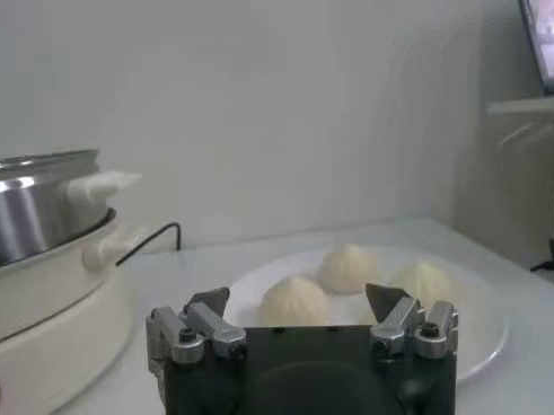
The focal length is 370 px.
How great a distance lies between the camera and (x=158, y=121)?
68.3 centimetres

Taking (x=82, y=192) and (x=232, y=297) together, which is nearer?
(x=82, y=192)

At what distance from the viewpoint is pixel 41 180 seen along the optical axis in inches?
12.49

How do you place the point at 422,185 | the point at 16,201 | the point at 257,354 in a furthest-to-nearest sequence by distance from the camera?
the point at 422,185 → the point at 16,201 → the point at 257,354

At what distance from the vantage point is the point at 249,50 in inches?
26.42

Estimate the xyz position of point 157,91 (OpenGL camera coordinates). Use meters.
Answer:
(-0.212, 0.205, -0.671)

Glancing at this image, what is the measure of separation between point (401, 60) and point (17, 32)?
0.665 meters

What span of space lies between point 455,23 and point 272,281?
0.603 m

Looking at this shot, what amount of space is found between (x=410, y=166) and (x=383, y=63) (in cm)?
20.9

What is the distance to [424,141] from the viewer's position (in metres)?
0.748

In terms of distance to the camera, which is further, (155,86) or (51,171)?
(155,86)

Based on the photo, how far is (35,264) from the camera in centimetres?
31.0

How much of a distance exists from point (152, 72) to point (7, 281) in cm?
47.1

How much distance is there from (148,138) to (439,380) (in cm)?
65.5

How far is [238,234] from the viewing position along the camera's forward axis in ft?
2.448

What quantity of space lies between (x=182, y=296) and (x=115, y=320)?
0.145 m

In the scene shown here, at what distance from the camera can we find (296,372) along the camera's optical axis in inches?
5.45

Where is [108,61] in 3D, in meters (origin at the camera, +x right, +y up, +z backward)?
(-0.288, 0.251, -0.650)

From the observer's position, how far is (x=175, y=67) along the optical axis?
664 mm

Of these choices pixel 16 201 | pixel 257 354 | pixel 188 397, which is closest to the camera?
pixel 188 397

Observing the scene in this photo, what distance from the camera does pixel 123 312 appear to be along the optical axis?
41.6 cm

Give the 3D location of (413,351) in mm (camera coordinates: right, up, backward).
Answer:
(57, -60, -151)

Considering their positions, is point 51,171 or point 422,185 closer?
point 51,171
